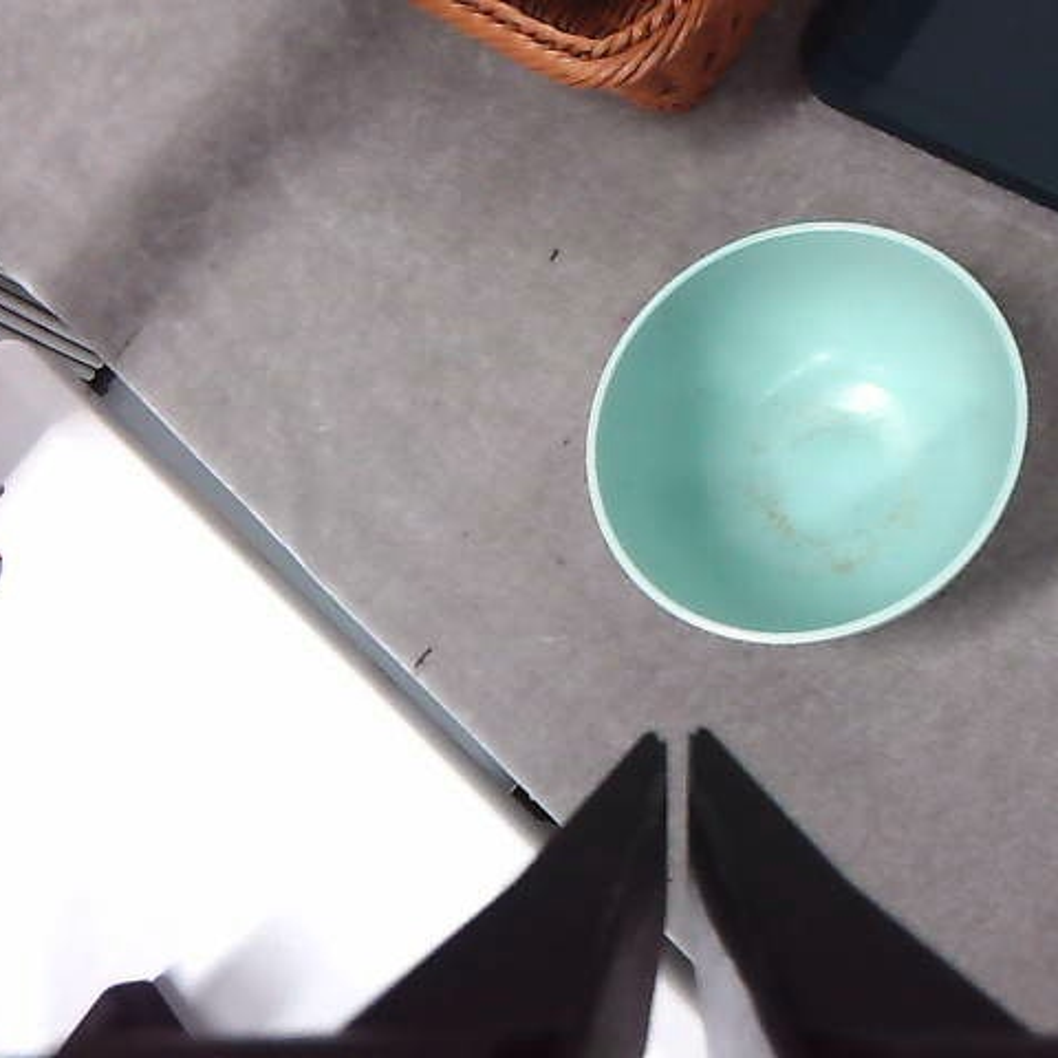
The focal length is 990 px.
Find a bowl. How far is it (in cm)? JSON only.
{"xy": [810, 430], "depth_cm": 31.8}
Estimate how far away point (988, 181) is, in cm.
32.6
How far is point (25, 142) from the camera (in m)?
0.51
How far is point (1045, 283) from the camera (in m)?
0.31
